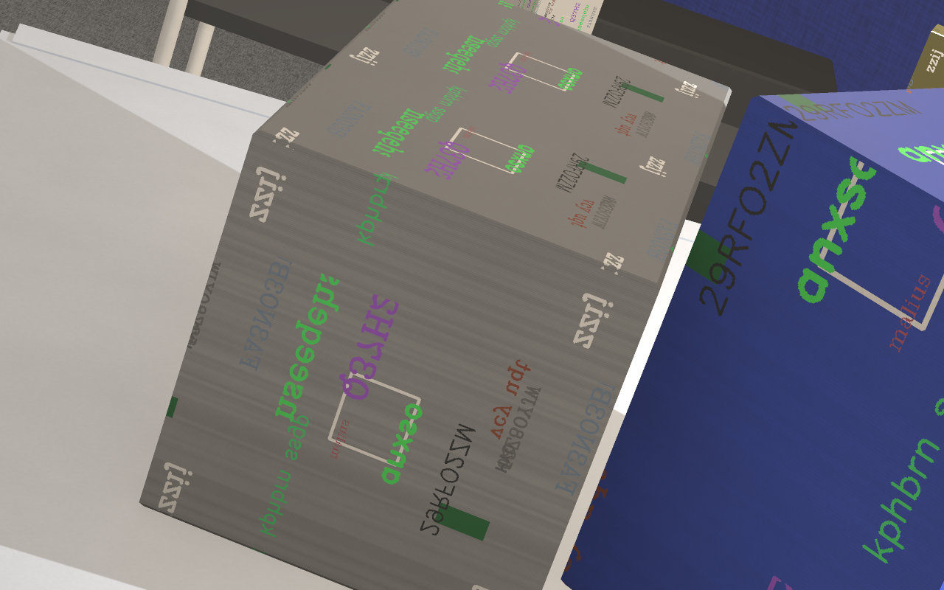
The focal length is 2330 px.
Relative to the camera, the spot at (x=7, y=60) sits at a depth of 559 millimetres.
Out of the spot at (x=470, y=321) and the spot at (x=805, y=89), closest to the camera is the spot at (x=470, y=321).
The range from the camera to the box located at (x=432, y=298) is 369 millimetres.
